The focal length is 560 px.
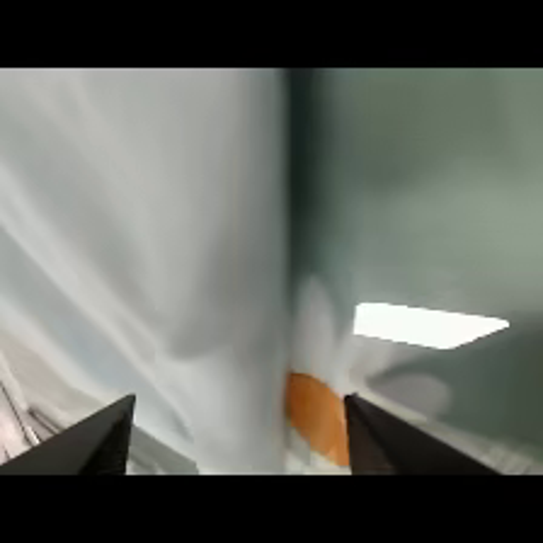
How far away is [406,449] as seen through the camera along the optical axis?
5.84 inches

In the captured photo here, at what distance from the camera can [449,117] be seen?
0.11m

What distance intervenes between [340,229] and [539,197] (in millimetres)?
50

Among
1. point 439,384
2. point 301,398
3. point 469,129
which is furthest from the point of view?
point 301,398

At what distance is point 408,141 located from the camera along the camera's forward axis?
11.5cm

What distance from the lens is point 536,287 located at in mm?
111

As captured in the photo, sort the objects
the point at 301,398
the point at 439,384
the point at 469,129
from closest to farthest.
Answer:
the point at 469,129 → the point at 439,384 → the point at 301,398

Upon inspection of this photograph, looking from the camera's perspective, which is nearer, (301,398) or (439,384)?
(439,384)

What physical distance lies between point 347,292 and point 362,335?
0.01 meters

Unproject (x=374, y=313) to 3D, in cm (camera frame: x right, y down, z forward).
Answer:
(3.7, 0.3, 15.0)

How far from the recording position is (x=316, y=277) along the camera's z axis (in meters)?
0.16

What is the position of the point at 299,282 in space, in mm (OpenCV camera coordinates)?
(19, -6, 167)

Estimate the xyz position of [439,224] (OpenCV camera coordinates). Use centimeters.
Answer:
(4.4, -1.7, 12.0)

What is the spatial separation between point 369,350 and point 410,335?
0.02m

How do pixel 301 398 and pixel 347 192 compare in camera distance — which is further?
pixel 301 398

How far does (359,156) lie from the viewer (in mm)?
127

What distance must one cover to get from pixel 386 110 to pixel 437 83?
0.50 inches

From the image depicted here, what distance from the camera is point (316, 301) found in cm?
16.6

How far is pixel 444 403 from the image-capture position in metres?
0.15

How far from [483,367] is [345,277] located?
4.1cm

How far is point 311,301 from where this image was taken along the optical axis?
0.17 m
